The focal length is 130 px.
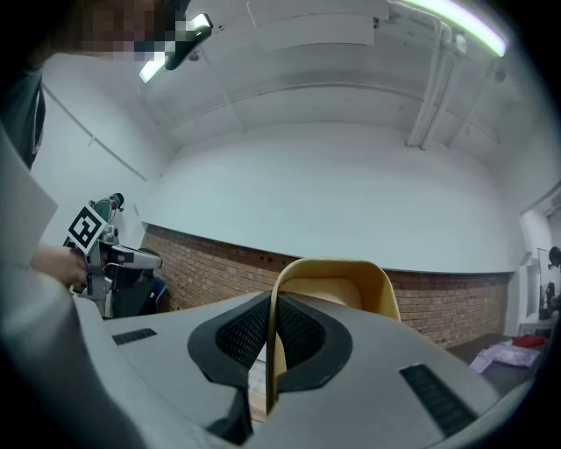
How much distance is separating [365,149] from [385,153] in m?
0.22

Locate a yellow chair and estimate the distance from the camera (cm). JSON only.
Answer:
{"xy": [351, 285], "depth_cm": 13.6}

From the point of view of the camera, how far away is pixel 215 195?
4.565 ft

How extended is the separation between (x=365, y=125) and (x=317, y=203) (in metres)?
1.43

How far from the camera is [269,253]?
3.713 ft

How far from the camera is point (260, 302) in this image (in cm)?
9.1

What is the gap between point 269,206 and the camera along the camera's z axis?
1.16 metres

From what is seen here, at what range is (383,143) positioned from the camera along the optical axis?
3.834ft

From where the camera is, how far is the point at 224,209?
1.27 meters

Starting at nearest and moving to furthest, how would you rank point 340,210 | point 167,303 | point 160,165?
1. point 340,210
2. point 167,303
3. point 160,165

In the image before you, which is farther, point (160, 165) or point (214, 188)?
point (160, 165)

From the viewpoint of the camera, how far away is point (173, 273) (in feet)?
4.28

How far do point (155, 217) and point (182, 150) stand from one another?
5.401ft

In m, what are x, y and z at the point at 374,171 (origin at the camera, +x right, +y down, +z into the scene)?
(0.919, -0.499, 1.058)

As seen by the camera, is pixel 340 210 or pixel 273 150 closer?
pixel 340 210

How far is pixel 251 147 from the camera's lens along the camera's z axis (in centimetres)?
159.1

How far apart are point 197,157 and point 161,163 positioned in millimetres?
1073

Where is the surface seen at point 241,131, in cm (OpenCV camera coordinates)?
(-60.3, -150.8, 186.5)
